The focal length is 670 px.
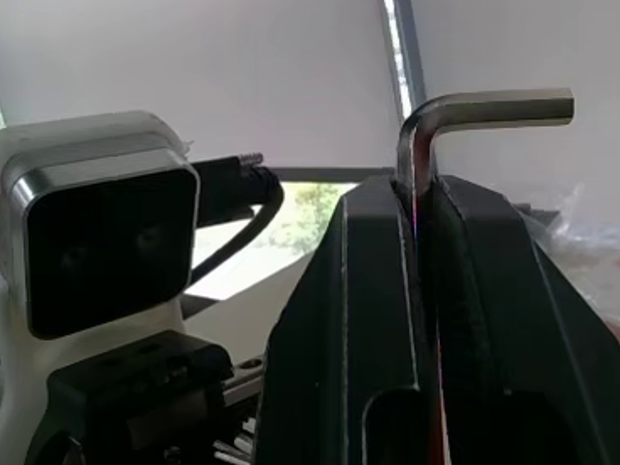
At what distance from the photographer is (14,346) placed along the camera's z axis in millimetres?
165

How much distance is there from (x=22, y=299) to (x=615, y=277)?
458 millimetres

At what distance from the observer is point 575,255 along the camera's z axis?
0.637m

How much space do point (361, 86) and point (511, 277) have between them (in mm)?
882

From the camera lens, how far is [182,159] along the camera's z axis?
16.6 cm

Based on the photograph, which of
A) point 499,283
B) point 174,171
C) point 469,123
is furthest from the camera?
point 174,171

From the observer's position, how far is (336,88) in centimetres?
94.9

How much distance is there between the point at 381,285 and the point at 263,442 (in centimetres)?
2.0

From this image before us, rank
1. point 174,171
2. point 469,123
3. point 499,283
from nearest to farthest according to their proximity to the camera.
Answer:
point 499,283
point 469,123
point 174,171

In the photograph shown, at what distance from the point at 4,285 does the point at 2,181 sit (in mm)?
29

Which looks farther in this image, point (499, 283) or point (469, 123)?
point (469, 123)

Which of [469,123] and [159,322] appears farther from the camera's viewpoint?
[159,322]

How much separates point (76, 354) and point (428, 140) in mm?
115

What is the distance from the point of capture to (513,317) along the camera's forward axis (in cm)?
6.5

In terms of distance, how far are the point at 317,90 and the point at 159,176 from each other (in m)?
0.835

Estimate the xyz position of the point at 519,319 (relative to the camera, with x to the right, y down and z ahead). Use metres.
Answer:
(0.020, 0.008, 0.065)

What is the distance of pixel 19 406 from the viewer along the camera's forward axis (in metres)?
0.167

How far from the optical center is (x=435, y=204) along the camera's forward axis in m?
0.089

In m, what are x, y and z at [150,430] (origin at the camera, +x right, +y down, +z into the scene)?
(-0.035, 0.043, 0.152)

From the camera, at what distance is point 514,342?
0.063 metres

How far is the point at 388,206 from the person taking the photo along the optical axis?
0.277 ft

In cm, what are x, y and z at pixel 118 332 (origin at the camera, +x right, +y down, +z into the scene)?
(-4.9, 2.5, 17.5)
